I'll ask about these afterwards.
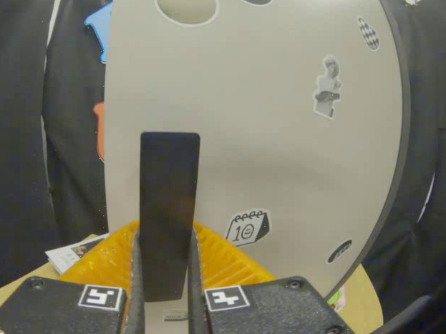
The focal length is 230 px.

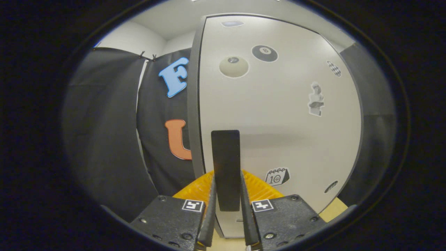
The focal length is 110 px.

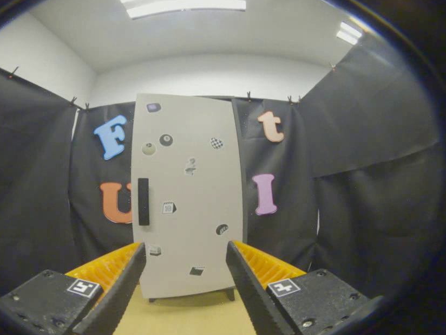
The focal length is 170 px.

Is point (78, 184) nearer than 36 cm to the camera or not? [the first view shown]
No.
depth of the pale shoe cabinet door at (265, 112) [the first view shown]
Estimated at 19.5 cm.
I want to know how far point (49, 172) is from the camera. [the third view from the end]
About 80.8 cm.
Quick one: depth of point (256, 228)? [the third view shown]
Roughly 107.2 cm.
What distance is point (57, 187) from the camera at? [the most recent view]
Close to 72.3 cm.
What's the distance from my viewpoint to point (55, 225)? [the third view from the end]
I'd say 85.2 cm.
